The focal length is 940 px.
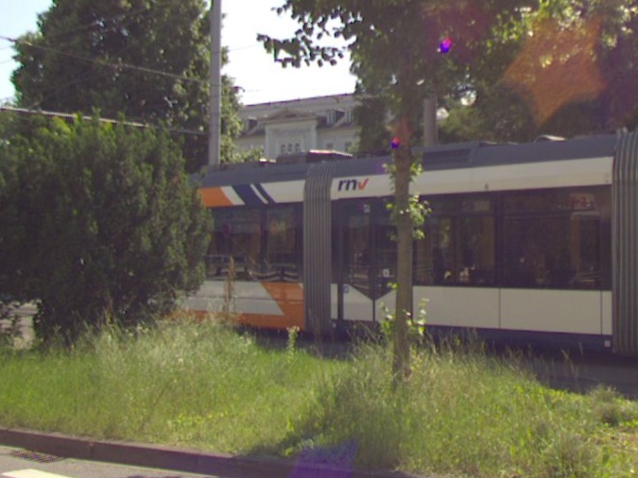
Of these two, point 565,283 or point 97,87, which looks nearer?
point 565,283

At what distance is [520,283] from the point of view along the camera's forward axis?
14183 mm

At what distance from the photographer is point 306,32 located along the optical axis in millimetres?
7335

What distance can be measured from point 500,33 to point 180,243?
5.25 metres

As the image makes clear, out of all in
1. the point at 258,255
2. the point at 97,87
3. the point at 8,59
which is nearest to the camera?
the point at 258,255

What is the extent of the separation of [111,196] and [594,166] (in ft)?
21.8

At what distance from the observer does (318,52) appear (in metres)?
7.64

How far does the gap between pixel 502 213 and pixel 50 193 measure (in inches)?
259

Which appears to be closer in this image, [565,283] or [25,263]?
[25,263]

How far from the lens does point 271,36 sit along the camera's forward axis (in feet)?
23.6

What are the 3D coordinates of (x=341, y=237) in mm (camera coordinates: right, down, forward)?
(398, -21, 16590)

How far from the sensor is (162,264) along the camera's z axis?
39.4 feet

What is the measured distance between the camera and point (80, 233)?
1160 cm

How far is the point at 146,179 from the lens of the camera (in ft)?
39.7

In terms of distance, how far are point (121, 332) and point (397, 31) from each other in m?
4.92

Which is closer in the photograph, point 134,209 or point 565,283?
point 134,209

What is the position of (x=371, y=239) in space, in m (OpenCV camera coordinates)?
(1.03, 0.01, 18.55)

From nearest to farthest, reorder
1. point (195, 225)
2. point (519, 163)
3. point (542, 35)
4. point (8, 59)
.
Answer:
point (542, 35)
point (195, 225)
point (519, 163)
point (8, 59)

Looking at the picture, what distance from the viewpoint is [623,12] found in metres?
8.37

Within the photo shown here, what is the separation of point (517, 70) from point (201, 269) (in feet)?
18.2

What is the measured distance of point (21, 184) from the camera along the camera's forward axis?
12180 mm

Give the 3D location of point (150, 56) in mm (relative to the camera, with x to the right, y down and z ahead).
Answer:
(-6885, -7259, 38646)

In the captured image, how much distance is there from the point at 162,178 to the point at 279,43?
5.96m
